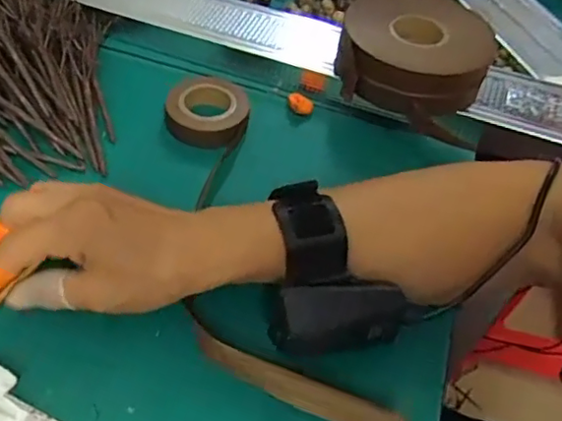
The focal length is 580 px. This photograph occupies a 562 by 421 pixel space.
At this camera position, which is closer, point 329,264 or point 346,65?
point 329,264

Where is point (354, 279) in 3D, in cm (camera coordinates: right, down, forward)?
(3.9, 3.7, 33.3)

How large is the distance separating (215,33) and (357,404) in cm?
31.6

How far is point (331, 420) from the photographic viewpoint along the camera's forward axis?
31.4 cm

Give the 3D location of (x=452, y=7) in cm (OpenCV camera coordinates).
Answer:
(13.4, -16.3, 47.8)

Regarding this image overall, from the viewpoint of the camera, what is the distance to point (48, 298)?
31.2 cm

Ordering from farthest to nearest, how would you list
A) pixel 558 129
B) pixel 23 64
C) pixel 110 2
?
1. pixel 110 2
2. pixel 558 129
3. pixel 23 64

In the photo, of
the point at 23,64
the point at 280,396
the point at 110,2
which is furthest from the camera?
the point at 110,2

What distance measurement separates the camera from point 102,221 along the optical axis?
0.960 ft

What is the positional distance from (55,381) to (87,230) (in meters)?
0.086

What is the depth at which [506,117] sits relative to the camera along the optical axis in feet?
1.492

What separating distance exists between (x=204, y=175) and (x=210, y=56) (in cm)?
11.8

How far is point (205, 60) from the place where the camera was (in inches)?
19.31

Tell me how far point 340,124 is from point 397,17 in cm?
9.3

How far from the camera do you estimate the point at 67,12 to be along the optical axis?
468mm

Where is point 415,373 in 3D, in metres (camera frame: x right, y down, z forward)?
(0.068, 0.084, 0.326)

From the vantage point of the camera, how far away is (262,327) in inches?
13.15

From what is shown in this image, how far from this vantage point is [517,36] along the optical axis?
55.5cm

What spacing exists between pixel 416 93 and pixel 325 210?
146 mm

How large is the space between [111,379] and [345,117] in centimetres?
27.3

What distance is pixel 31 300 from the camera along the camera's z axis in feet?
1.018

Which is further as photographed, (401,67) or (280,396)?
(401,67)

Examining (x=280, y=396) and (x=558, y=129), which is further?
(x=558, y=129)
